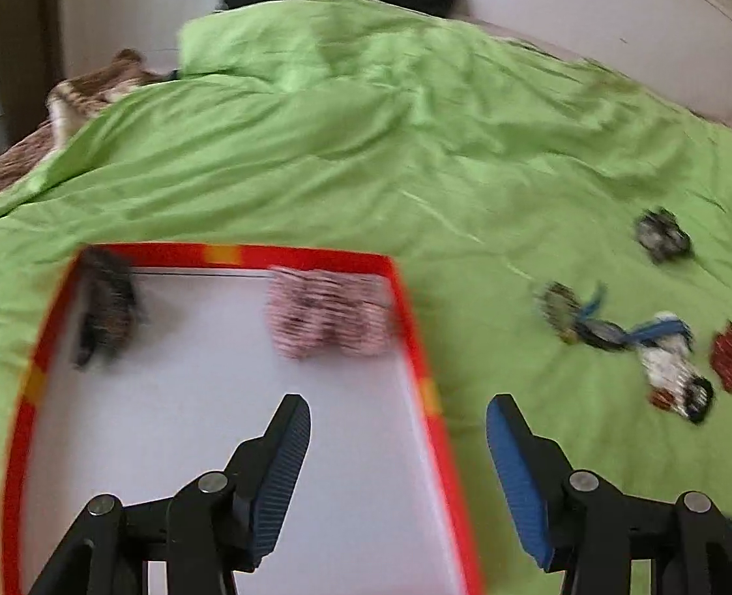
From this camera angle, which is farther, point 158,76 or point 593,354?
point 158,76

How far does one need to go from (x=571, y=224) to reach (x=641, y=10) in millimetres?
632

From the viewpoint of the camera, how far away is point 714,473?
0.791ft

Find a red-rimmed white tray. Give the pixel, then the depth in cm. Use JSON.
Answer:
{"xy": [435, 451], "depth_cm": 22.8}

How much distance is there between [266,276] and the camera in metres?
0.307

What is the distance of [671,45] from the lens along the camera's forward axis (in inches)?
22.72

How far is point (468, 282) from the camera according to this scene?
362mm

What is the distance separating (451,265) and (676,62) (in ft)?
2.816

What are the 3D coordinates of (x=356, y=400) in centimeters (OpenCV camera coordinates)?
(-0.7, 6.6, 25.3)

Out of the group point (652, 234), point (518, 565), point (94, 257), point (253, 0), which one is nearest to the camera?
point (518, 565)

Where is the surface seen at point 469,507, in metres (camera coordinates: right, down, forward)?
(0.063, 0.132, 0.221)

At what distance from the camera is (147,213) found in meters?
0.341

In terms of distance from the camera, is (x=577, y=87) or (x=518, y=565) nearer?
(x=518, y=565)

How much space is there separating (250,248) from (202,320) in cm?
6.8

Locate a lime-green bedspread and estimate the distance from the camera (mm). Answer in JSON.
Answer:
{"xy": [403, 137], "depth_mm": 520}

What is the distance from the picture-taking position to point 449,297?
34.5cm

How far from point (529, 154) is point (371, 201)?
273 millimetres

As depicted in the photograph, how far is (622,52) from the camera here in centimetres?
63.5

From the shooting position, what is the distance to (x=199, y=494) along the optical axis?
71 mm
